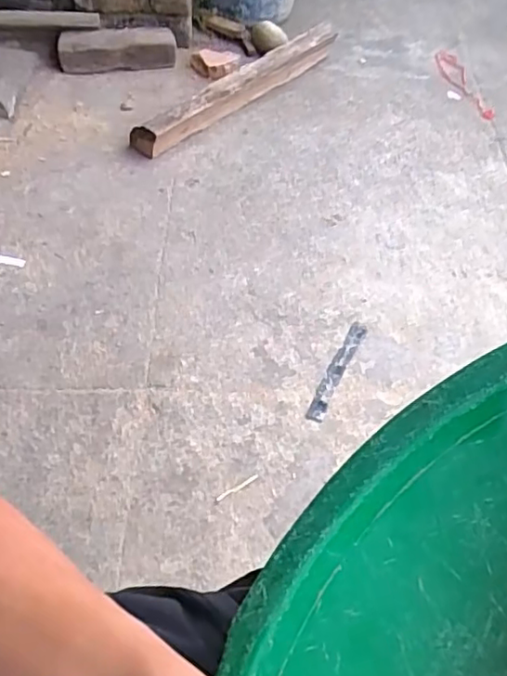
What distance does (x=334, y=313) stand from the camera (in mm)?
1101

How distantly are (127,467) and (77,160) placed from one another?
2.297ft

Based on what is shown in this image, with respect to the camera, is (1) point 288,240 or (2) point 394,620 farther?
(1) point 288,240

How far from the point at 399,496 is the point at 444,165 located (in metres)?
1.232

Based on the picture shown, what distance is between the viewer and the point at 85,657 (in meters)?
0.250

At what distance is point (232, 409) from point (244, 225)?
429 millimetres

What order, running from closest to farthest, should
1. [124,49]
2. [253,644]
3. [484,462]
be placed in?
[253,644]
[484,462]
[124,49]

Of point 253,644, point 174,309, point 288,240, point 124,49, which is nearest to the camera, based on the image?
point 253,644

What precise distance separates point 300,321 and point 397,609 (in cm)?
79.6

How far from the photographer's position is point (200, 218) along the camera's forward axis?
4.033ft

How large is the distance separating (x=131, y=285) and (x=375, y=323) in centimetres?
45.1

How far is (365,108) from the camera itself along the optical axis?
147.8 cm

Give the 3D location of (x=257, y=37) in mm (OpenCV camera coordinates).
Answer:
(11, -794, 1577)

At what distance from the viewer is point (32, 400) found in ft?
3.194

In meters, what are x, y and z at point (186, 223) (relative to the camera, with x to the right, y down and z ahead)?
(-0.136, -0.233, 1.218)

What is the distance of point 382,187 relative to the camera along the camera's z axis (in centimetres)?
131.7

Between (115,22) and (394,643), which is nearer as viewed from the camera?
(394,643)

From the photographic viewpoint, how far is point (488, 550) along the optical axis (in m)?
0.322

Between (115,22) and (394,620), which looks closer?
(394,620)

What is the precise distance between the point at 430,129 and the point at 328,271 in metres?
0.548

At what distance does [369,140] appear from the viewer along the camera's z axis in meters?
1.408

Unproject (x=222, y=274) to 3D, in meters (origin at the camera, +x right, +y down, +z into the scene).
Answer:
(-0.059, -0.122, 1.149)

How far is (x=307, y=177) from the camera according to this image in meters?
1.295
